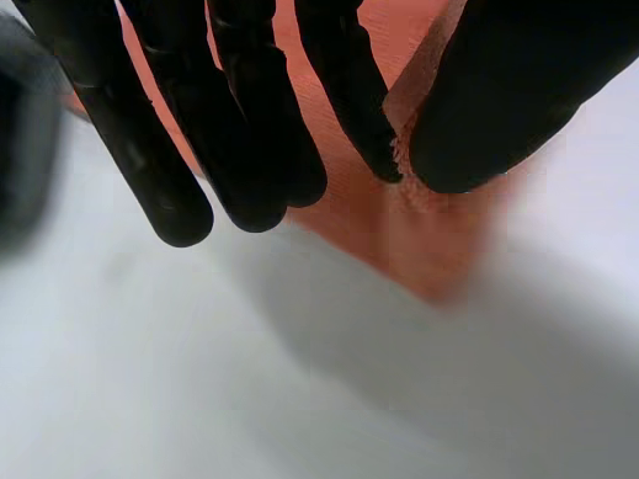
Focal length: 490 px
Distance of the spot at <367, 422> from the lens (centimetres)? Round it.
Around 22 centimeters.

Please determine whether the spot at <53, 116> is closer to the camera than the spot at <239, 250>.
No.

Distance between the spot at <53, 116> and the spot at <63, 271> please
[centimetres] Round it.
Around 13 centimeters.

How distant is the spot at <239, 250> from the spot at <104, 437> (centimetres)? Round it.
Around 12 centimeters.

